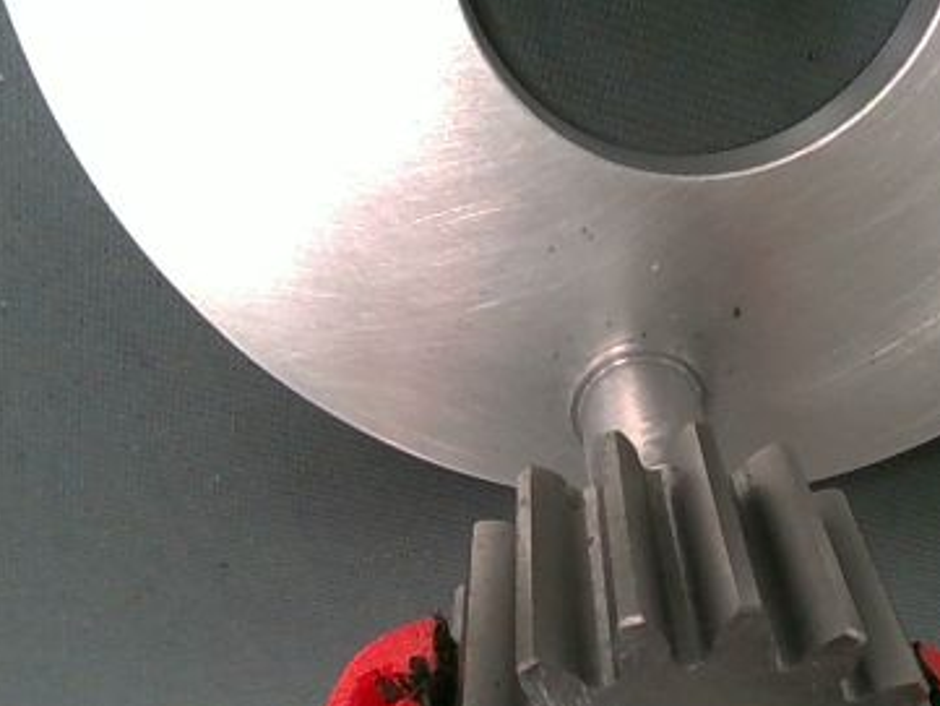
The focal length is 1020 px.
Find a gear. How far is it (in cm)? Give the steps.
Pixel: (693, 704)
Edge pixels: (462, 673), (920, 673)
Size in pixels = 920 − 462 = 458 px
Actual size ≈ 3.6 cm
Distance = focal length × actual size ÷ size in pixels = 1020 × 3.6 ÷ 458 = 8.0 cm
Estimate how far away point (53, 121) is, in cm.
10.8
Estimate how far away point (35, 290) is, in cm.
11.8
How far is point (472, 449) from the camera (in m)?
0.128
